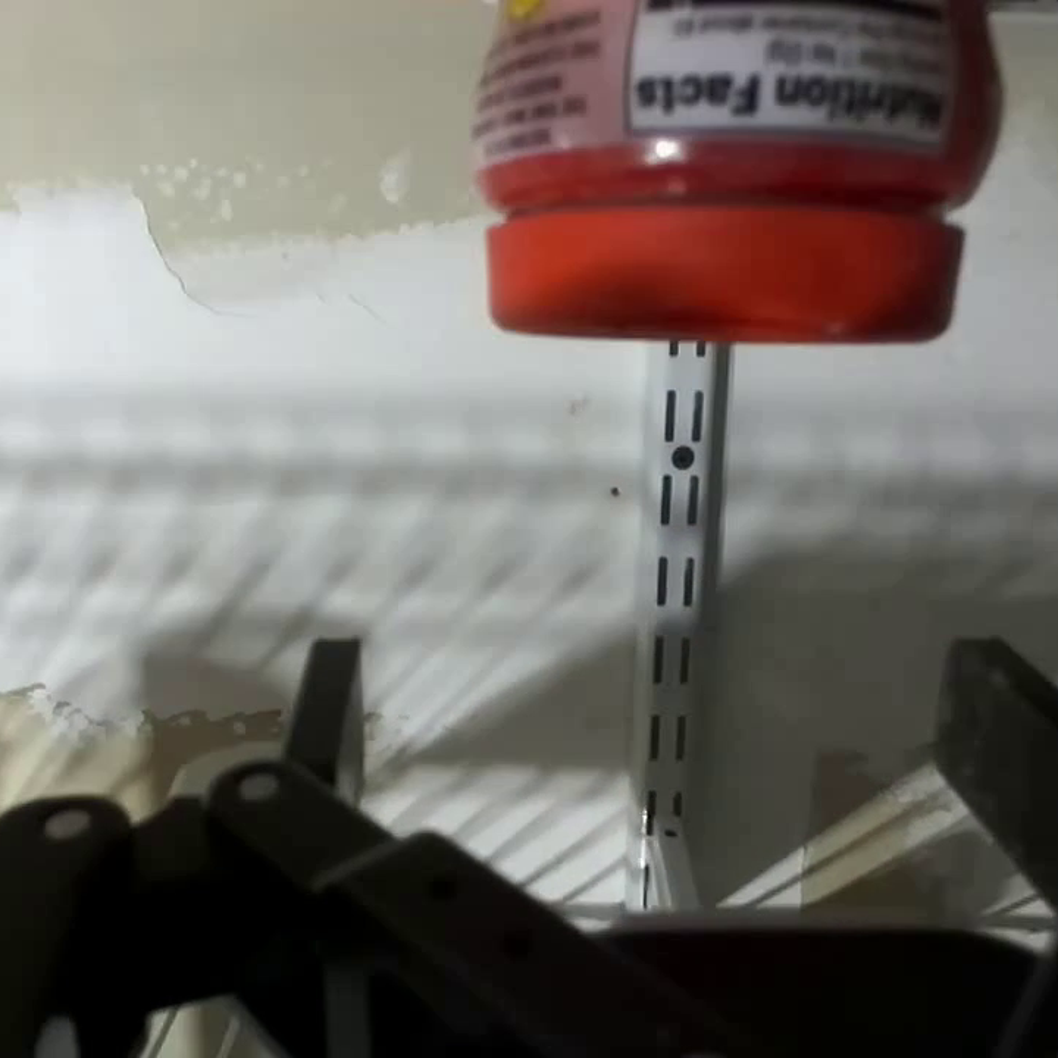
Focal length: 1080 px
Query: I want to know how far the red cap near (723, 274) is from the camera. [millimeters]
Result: 125 mm.
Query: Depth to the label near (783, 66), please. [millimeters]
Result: 117 mm from the camera.
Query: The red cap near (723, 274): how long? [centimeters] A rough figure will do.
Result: About 6 cm, I think.
